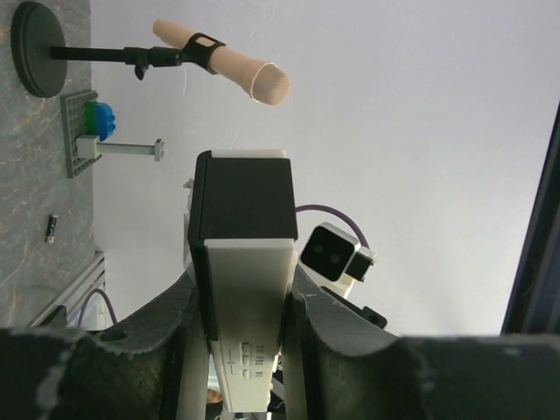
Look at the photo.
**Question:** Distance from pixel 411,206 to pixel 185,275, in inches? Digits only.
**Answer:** 30.9

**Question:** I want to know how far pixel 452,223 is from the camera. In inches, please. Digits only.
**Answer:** 33.6

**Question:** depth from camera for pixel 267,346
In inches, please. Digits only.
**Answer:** 4.7

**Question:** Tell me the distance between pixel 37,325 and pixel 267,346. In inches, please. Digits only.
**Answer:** 21.4

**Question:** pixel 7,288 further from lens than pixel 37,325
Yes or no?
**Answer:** no

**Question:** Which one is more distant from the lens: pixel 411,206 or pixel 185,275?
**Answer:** pixel 411,206

